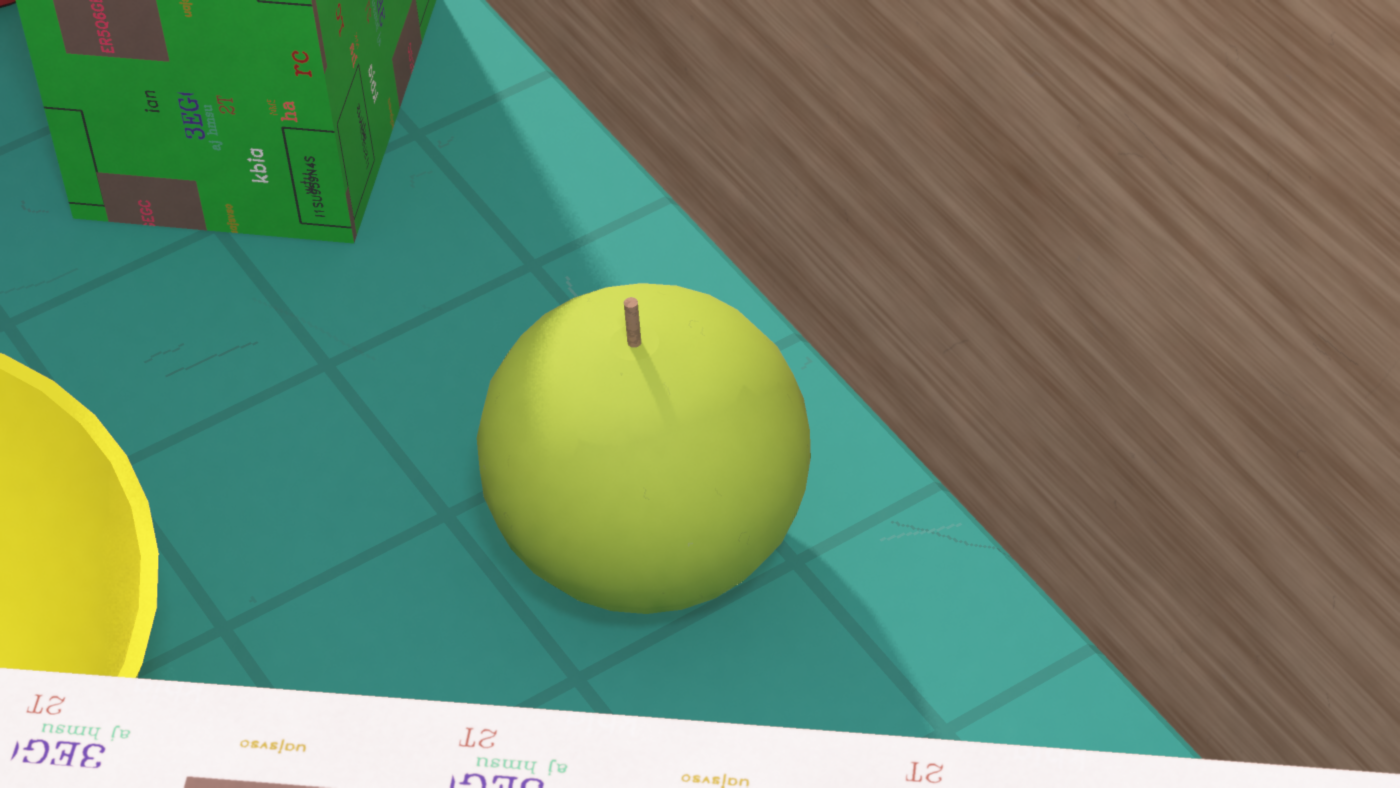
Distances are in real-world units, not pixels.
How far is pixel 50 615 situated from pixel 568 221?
0.144 metres

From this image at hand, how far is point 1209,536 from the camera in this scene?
43.04 inches

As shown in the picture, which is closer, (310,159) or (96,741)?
(96,741)

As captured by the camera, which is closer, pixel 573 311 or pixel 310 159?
pixel 573 311

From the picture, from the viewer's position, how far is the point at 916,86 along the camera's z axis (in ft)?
3.719

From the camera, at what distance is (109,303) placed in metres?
0.678

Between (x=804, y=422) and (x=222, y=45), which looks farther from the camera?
(x=222, y=45)

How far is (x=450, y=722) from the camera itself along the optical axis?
38.8 cm

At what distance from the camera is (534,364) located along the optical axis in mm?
591

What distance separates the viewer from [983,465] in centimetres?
122.4

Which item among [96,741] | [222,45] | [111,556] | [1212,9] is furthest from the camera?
[1212,9]

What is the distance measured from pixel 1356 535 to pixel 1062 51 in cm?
17.4

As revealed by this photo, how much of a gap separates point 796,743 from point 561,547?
207mm

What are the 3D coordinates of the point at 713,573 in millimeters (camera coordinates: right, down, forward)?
(2, 32, 591)

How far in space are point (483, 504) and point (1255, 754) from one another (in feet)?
1.830

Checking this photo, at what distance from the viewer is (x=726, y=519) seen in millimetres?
584

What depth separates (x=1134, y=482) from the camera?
1123mm

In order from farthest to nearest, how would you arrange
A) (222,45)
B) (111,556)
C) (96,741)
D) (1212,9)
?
(1212,9), (222,45), (111,556), (96,741)

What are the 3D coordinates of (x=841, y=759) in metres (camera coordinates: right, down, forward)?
(0.016, 0.042, 0.382)

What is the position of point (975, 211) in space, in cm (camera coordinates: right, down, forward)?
(9.4, -6.2, 113.7)

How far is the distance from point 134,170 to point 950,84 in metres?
0.478

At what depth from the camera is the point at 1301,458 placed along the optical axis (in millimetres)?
1018

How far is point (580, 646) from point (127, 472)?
8.9 cm
